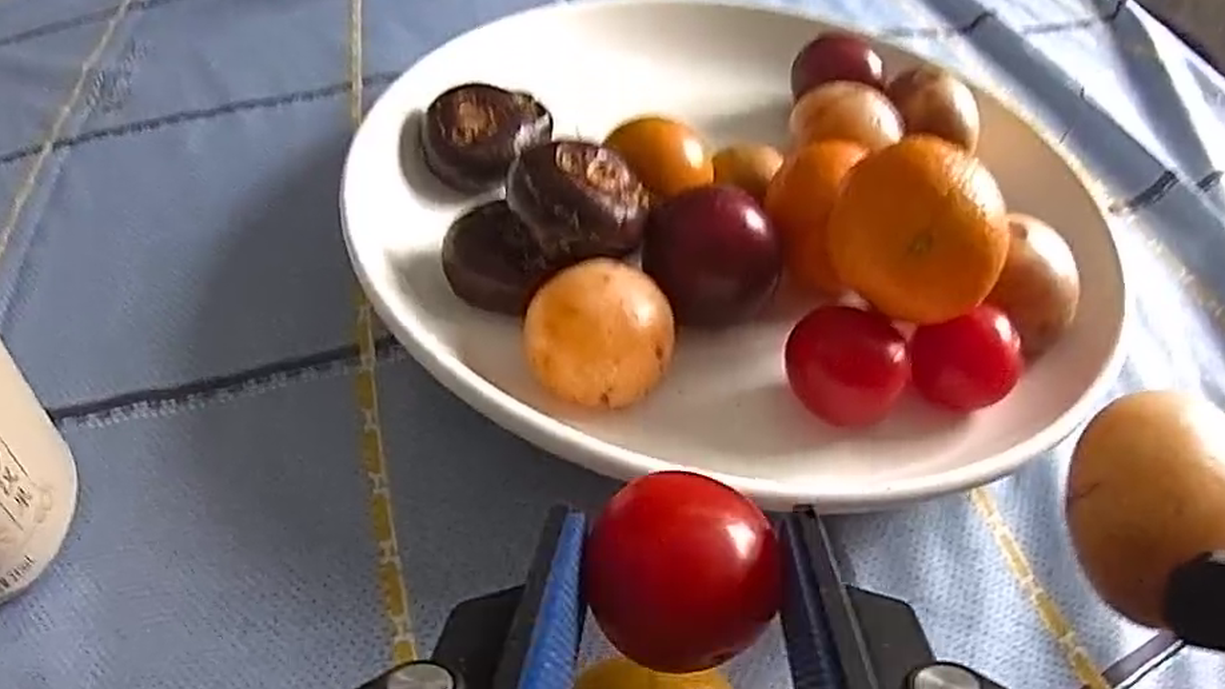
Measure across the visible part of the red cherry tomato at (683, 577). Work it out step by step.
Real span ≈ 3.1 cm
Edges: (663, 472), (701, 670)
Apparent span = √((701 − 663)² + (670 − 472)²) = 202 px
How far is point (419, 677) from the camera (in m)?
0.080
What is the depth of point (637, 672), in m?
0.141
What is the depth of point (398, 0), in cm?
40.4
